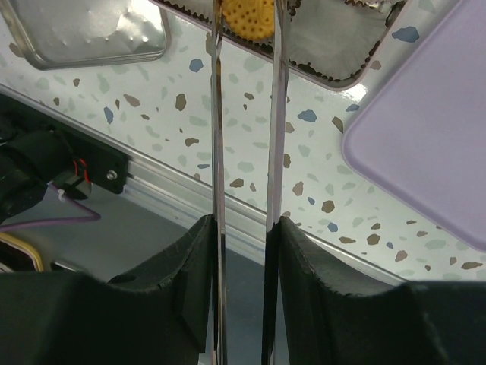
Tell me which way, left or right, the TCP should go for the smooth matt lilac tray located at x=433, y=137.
right
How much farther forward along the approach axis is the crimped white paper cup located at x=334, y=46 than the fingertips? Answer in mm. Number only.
161
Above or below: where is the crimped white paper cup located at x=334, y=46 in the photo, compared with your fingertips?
above
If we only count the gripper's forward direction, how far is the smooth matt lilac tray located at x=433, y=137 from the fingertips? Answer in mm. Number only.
126
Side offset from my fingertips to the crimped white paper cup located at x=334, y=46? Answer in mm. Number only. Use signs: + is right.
71
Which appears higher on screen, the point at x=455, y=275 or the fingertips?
the fingertips
